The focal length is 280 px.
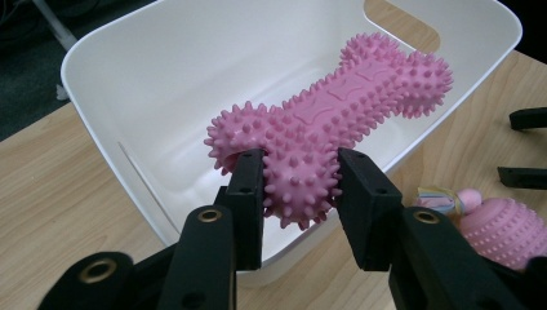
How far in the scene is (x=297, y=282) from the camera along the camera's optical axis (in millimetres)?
240

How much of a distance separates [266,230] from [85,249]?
0.163m

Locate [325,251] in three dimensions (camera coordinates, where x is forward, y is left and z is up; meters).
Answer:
(0.252, -0.047, -0.086)

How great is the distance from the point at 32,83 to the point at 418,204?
1.577 m

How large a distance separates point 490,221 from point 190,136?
0.910 ft

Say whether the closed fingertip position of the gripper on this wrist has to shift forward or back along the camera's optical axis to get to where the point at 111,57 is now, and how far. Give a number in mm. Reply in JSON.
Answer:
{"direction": "forward", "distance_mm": 73}

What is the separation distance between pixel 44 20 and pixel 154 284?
1.928 m

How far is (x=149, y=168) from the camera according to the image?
0.816 ft

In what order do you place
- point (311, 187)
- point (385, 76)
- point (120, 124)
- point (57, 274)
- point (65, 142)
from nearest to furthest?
point (311, 187), point (385, 76), point (120, 124), point (57, 274), point (65, 142)

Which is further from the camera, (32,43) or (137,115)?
(32,43)

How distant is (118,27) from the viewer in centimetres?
17.9

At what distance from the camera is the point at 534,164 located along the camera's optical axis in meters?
0.297

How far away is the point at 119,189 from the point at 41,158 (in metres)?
0.098

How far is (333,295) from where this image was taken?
0.235 m

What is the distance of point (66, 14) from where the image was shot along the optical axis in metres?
1.466

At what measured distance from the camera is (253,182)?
77 millimetres

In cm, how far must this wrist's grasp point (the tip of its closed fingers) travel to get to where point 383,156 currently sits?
20.9

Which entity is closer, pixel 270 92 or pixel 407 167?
pixel 407 167

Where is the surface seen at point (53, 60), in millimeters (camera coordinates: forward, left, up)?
(1293, 1025, 443)

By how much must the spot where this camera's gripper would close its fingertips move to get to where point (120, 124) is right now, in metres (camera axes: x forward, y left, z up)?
(0.098, 0.126, 0.031)

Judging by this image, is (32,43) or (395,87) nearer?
(395,87)

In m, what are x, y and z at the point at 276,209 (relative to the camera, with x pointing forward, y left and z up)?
(0.089, -0.001, -0.017)

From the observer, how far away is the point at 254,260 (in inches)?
3.05

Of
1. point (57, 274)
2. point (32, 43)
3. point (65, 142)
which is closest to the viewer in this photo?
point (57, 274)

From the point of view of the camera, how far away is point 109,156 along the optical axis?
130mm

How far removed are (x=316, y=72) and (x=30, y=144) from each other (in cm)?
33.4

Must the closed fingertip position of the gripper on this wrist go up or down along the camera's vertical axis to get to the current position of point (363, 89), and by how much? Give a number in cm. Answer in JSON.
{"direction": "up", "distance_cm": 3.5}
